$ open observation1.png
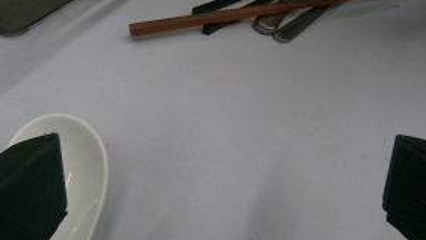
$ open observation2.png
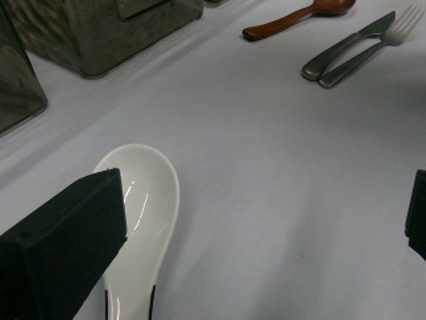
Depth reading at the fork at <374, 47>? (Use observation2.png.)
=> 28.0 cm
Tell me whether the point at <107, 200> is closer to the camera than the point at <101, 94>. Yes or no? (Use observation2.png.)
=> yes
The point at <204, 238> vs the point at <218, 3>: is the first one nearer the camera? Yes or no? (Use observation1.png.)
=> yes
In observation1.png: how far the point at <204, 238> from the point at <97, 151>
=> 6.0 cm
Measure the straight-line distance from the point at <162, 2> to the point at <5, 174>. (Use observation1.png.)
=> 21.7 cm
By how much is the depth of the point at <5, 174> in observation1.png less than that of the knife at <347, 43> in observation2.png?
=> 21.5 cm
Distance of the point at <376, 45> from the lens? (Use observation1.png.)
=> 25.9 cm
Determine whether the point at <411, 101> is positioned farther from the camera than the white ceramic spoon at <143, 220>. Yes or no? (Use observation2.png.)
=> yes
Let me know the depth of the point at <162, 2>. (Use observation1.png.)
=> 25.3 cm
